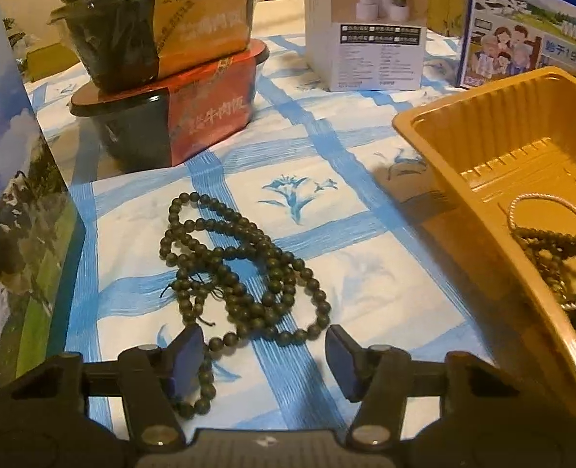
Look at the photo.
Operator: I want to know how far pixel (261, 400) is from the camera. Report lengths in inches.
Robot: 6.5in
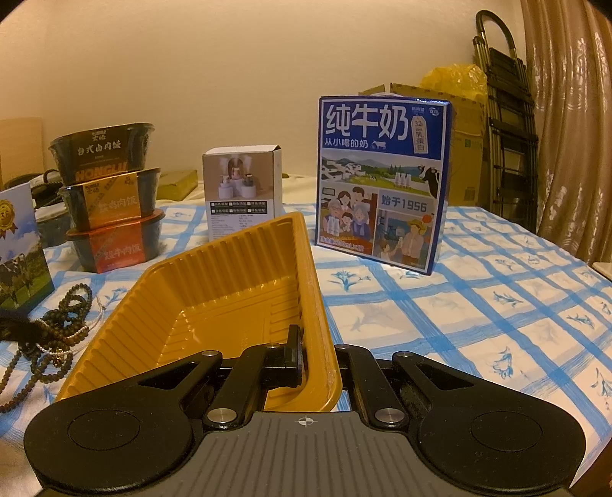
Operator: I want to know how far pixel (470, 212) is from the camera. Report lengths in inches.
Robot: 32.9in
